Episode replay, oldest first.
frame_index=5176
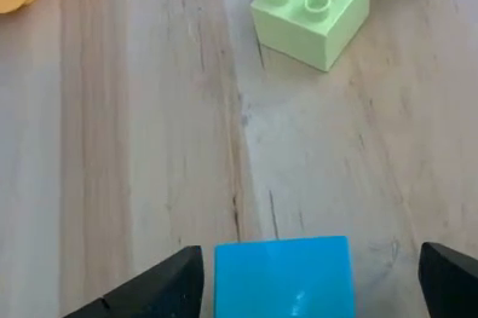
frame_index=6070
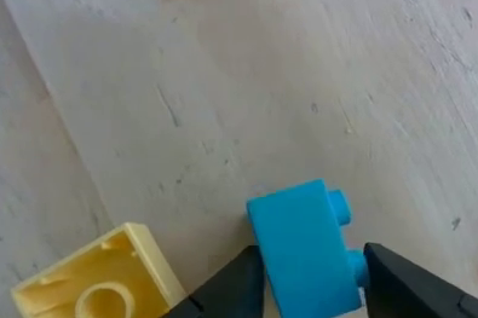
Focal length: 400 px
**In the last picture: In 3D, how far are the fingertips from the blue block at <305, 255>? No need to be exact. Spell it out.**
seventeen millimetres

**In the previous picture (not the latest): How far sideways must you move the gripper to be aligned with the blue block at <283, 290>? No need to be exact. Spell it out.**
ten millimetres to the left

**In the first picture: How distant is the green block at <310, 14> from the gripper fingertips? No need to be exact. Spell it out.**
eighty-four millimetres

